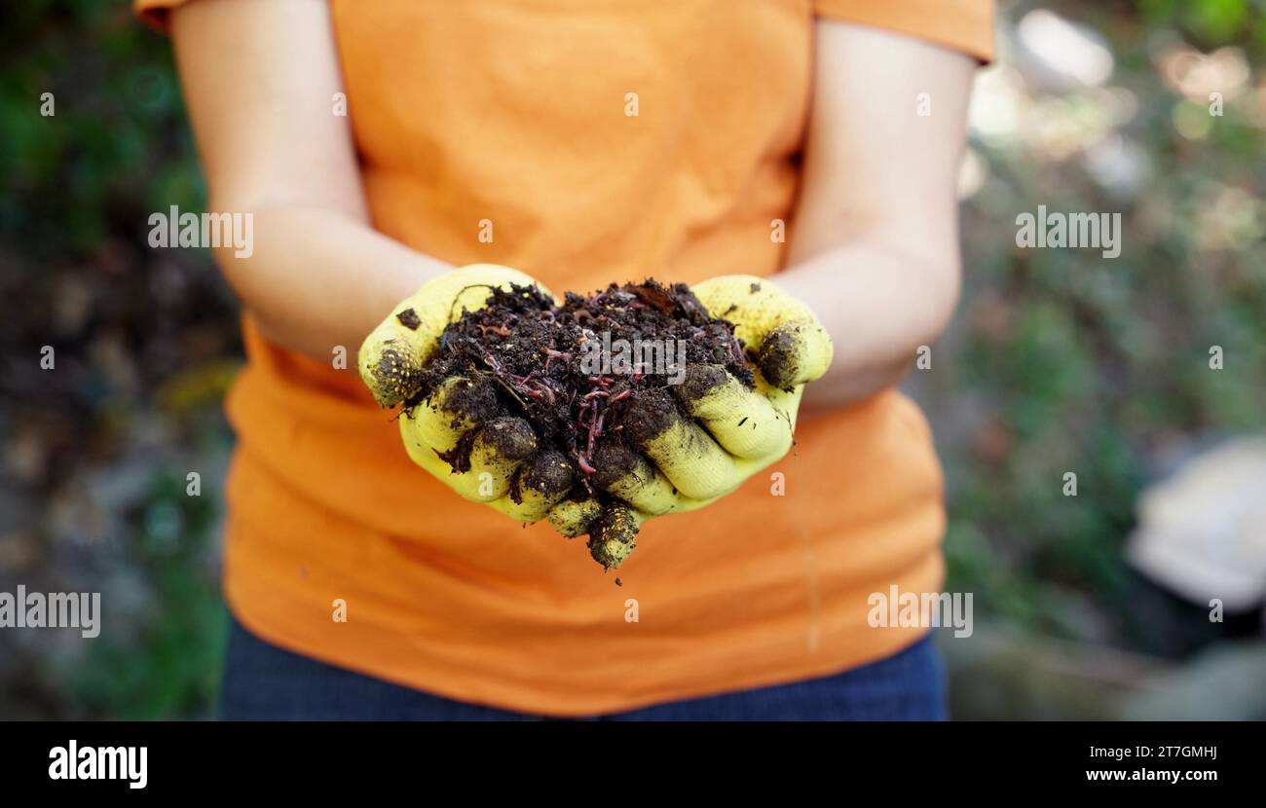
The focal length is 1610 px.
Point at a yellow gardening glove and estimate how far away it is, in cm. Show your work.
Position in the image: (714, 412)
Endpoints: (598, 559), (802, 306)
Apparent size = sqrt((802 - 598)^2 + (559 - 306)^2) = 325 px
Physical size: about 13.9 cm
Depth = focal length * physical size / apparent size = 1610 * 13.9 / 325 = 68.9 cm
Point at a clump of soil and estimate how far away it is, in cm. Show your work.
Position in the image: (562, 367)
Endpoints: (405, 403), (742, 345)
Apparent size = sqrt((742 - 405)^2 + (403 - 345)^2) = 342 px
Physical size: about 14.7 cm
Depth = focal length * physical size / apparent size = 1610 * 14.7 / 342 = 69.2 cm
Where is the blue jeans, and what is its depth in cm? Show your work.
Position in the image: (367, 697)
Endpoints: (220, 691), (940, 697)
Apparent size = sqrt((940 - 220)^2 + (697 - 691)^2) = 720 px
Physical size: about 37.6 cm
Depth = focal length * physical size / apparent size = 1610 * 37.6 / 720 = 84.1 cm
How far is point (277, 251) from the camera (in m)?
0.777
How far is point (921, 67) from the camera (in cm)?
84.5
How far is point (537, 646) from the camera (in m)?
0.810
